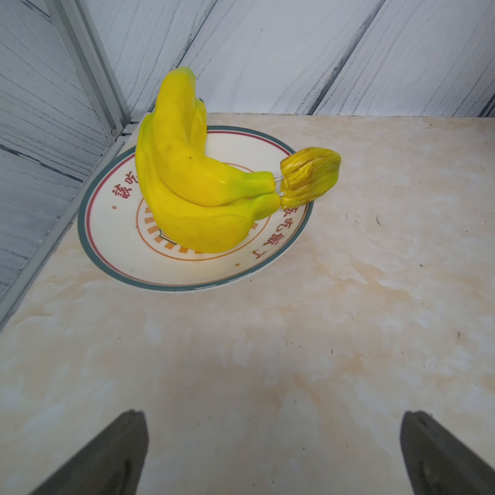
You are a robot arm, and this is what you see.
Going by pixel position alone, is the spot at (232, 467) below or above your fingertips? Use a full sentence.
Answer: The spot at (232, 467) appears below the fingertips in the photo.
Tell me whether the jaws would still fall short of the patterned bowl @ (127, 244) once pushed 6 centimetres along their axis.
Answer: yes
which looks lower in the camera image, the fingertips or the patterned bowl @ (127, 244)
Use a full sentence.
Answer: In the camera image, the fingertips appear lower than the patterned bowl @ (127, 244).
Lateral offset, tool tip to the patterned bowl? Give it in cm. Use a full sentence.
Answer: Laterally, the patterned bowl lies away from the gripper tips by 10.8 centimetres left.
